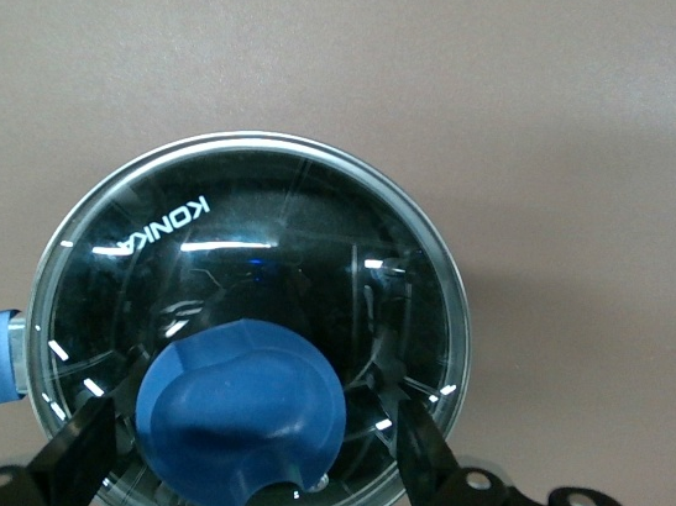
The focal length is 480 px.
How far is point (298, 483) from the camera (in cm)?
13.9
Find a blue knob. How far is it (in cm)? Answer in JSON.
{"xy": [241, 401], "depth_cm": 13.7}
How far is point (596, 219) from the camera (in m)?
0.271
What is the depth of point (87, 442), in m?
0.130
